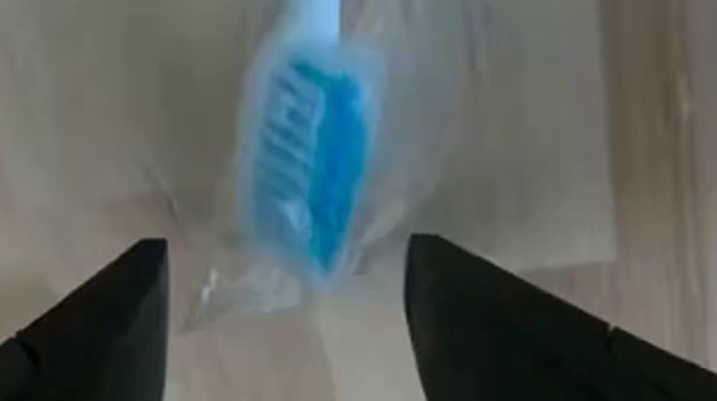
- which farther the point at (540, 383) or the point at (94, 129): the point at (94, 129)
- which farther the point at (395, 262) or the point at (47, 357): the point at (395, 262)
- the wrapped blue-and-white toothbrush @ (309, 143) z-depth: 10 cm
